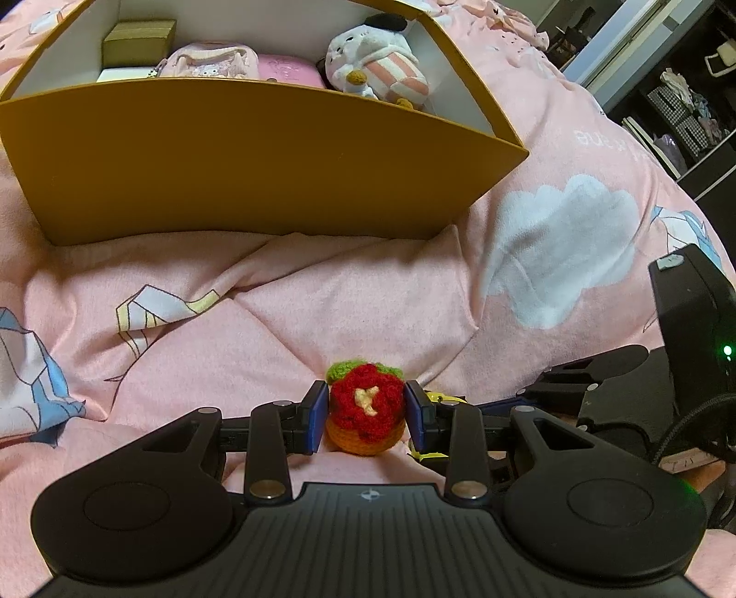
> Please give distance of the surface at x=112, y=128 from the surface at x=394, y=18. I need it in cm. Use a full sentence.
The vector from the surface at x=112, y=128 to the surface at x=394, y=18 has a length of 26.7 centimeters.
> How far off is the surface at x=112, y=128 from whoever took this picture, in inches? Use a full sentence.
The distance between the lens and the surface at x=112, y=128 is 3.9 inches.
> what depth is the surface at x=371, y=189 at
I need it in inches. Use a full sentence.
Seen from the camera, the surface at x=371, y=189 lies at a depth of 7.8 inches.
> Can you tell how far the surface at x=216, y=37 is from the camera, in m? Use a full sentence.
The camera is separated from the surface at x=216, y=37 by 0.225 meters.
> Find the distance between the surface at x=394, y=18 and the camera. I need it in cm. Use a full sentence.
Seen from the camera, the surface at x=394, y=18 lies at a depth of 23.2 centimeters.
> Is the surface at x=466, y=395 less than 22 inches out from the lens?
yes
